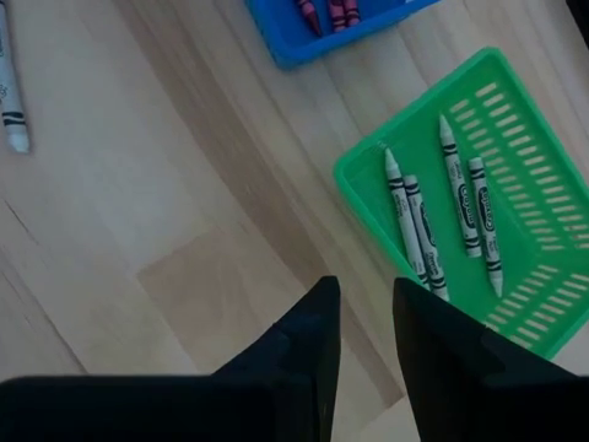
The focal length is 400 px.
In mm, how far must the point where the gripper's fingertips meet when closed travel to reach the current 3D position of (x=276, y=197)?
136

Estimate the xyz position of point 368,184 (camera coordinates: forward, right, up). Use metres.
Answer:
(0.241, 0.046, 0.022)

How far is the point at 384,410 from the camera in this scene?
0.801ft

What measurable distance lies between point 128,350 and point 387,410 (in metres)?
0.156

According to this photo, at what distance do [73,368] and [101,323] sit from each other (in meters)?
0.027

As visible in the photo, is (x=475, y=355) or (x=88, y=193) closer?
(x=475, y=355)

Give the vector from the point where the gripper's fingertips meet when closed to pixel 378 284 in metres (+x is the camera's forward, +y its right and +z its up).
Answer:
(0.137, 0.032, -0.020)

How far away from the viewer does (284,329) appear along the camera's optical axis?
74 mm

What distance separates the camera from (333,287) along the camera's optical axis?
0.320 feet

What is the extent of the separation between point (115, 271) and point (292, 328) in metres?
0.176

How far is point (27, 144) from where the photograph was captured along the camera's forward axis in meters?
0.215

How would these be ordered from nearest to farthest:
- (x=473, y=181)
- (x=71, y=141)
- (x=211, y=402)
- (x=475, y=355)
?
(x=211, y=402)
(x=475, y=355)
(x=71, y=141)
(x=473, y=181)

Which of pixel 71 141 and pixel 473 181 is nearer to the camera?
pixel 71 141

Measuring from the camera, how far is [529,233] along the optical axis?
25.4 centimetres

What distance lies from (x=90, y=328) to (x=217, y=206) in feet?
0.302

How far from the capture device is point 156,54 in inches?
8.96

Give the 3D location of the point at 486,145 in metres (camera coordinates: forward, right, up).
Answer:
(0.238, 0.119, 0.047)

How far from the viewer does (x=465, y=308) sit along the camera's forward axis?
249 millimetres

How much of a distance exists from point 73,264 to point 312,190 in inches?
5.28

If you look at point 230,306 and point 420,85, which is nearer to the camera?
point 230,306

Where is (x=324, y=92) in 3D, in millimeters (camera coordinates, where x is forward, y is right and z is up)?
(241, 19, 77)

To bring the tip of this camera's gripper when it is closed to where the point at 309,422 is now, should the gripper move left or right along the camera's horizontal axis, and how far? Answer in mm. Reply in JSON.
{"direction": "left", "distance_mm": 18}

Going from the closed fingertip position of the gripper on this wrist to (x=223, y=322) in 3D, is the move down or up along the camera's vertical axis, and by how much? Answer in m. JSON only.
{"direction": "down", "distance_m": 0.038}

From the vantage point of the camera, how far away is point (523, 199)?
0.791 feet

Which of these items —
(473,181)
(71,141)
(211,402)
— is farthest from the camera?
(473,181)

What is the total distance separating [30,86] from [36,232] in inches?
2.96

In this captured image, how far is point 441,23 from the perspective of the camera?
254mm
